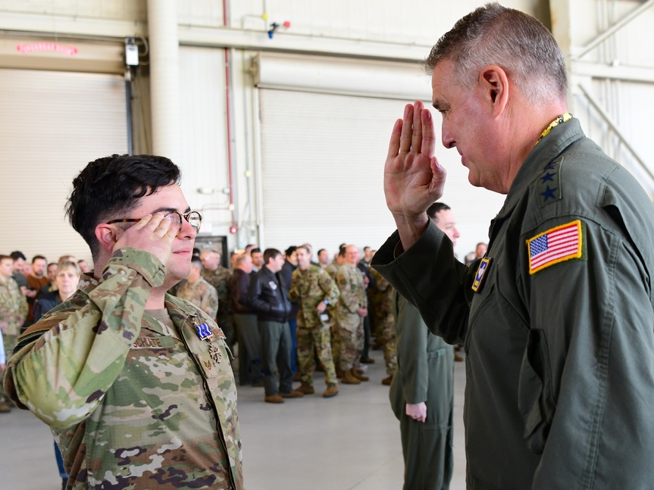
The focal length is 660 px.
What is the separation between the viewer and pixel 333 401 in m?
7.34

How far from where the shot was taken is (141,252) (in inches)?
60.3

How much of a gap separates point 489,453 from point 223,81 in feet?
36.1

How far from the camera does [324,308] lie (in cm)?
801

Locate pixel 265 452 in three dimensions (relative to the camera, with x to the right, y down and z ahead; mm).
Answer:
(-498, 1686, 5369)

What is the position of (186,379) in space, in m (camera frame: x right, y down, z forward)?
(-0.36, 0.34, 1.69)

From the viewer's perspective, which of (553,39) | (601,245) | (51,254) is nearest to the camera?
(601,245)

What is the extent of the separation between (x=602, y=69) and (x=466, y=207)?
4.35m

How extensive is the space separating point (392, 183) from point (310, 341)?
6598 millimetres

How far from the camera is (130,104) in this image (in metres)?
11.2

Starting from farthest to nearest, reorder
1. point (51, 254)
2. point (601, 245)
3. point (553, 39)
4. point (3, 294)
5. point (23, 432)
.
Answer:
point (51, 254) > point (3, 294) > point (23, 432) > point (553, 39) > point (601, 245)

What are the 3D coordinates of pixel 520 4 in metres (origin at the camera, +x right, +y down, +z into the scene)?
(3.99, -4.98, 13.41)

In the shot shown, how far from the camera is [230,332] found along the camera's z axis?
924 cm

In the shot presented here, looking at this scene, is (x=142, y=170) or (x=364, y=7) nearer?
(x=142, y=170)

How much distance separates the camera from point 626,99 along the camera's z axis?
14372mm

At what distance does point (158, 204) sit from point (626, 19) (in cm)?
1481

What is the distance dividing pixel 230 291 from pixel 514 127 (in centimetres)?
745

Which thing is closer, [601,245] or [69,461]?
[601,245]

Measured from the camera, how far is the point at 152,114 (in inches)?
413

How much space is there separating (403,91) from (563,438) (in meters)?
12.2

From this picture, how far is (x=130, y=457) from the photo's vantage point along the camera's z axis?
1575 mm

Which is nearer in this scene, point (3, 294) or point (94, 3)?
point (3, 294)

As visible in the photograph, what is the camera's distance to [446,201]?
13.0 meters
